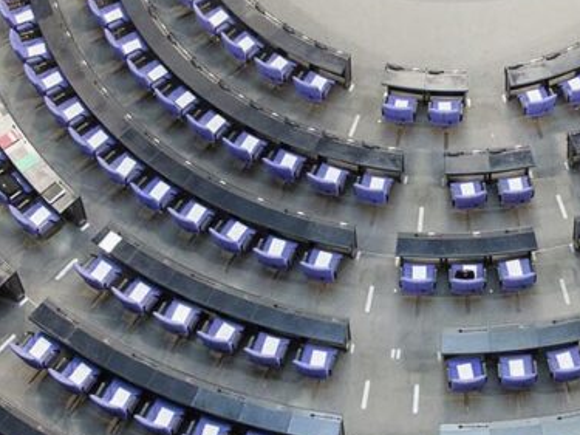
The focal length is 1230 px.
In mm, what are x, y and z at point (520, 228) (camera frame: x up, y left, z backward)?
(-177, -3659, -19304)

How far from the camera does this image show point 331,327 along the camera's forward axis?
1790cm

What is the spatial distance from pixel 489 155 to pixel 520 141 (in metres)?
1.04

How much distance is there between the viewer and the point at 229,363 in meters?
18.5

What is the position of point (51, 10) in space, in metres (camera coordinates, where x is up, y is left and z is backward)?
(3.56, 4.02, -21.66)

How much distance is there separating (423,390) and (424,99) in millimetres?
5125

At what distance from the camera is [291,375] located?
18.3 m

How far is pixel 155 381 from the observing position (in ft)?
57.9

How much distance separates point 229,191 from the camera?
19.3 meters

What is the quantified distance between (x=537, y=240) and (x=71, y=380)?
716 centimetres

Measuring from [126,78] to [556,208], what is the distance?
7735mm

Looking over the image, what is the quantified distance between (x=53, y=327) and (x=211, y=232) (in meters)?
2.70

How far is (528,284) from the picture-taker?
18387 millimetres

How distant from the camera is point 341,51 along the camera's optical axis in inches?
845

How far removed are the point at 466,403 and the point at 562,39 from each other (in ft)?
23.7

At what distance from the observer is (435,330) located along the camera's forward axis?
1841 cm

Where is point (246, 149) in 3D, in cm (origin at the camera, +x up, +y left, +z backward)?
(109, 66, -1984)

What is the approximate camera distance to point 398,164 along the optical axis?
1937 centimetres
